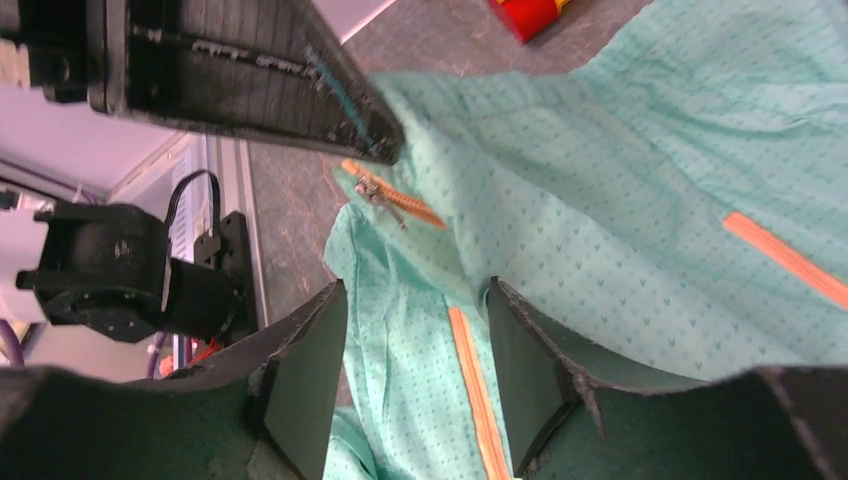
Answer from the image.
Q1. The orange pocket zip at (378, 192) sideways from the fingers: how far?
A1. Best guess: 1.4 cm to the left.

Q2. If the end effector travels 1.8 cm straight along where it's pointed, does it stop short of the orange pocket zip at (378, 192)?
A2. Yes

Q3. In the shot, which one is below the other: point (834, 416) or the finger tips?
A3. Point (834, 416) appears below the finger tips in the shot.

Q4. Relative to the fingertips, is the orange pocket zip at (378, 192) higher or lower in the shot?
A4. In the shot, the orange pocket zip at (378, 192) appears higher than the fingertips.

